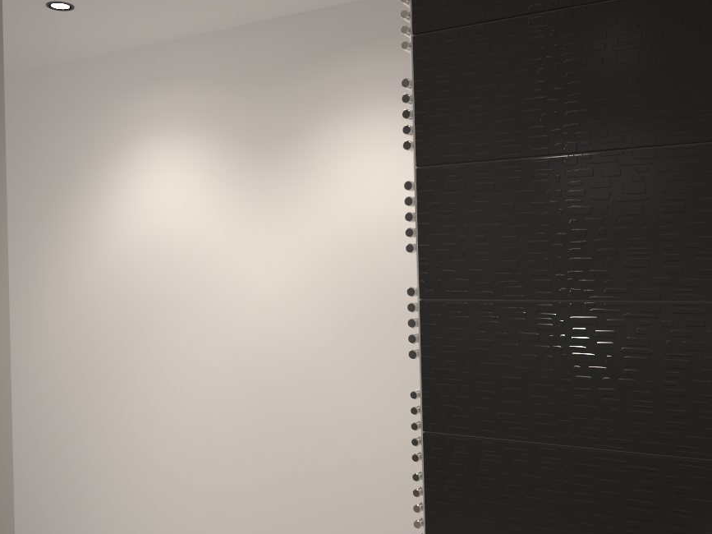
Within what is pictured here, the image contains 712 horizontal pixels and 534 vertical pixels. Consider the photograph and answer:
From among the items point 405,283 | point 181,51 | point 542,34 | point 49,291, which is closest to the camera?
point 542,34

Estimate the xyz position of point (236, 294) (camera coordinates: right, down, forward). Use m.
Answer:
(-0.53, 0.12, 3.24)

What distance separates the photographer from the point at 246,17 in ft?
10.1

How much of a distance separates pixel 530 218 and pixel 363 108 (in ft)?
5.32

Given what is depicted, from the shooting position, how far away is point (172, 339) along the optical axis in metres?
3.42

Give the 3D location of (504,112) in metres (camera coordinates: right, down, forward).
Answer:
(0.30, -0.31, 1.45)

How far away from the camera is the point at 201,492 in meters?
3.36

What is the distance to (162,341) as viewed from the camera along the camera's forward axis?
3.45 metres

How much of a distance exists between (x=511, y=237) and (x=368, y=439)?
1.71 meters

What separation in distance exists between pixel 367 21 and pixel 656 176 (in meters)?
1.85

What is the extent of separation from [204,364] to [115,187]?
3.27ft

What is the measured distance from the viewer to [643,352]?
134 cm

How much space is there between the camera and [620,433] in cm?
136

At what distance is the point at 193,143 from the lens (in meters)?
3.33

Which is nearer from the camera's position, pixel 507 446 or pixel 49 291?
pixel 507 446

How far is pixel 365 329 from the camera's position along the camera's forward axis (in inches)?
116

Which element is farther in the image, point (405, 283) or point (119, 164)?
point (119, 164)

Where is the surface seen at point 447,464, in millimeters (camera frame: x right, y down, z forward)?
(191, 410, 1523)

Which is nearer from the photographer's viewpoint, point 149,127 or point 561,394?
point 561,394

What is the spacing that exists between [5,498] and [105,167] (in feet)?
6.53

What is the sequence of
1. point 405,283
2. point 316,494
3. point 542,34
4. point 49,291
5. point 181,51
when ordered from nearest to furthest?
point 542,34, point 405,283, point 316,494, point 181,51, point 49,291

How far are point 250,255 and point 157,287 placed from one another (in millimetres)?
568

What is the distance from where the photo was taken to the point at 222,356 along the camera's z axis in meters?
3.29
